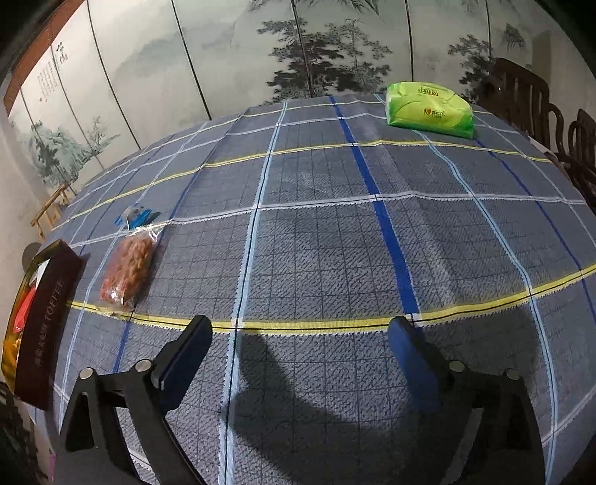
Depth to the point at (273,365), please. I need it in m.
0.114 m

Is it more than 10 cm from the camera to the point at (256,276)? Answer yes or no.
yes

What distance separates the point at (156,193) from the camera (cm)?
27.6 cm

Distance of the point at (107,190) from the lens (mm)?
376 mm

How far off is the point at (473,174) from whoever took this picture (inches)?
7.4 in

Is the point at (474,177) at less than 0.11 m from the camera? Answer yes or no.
no

